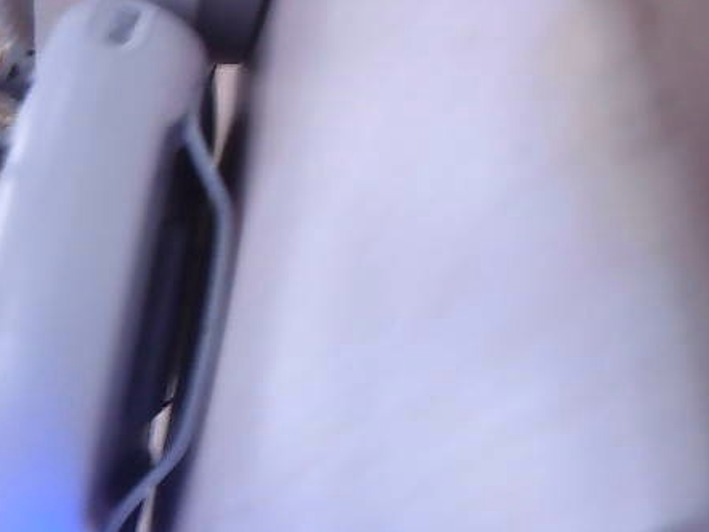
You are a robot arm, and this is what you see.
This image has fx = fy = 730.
The camera is separated from point (85, 177) by 0.17 meters.
Point (385, 132) appears at a camera distance of 0.08 meters.
Straight-line distance, point (385, 132) to the controller seen at (66, 330): 0.12 meters.
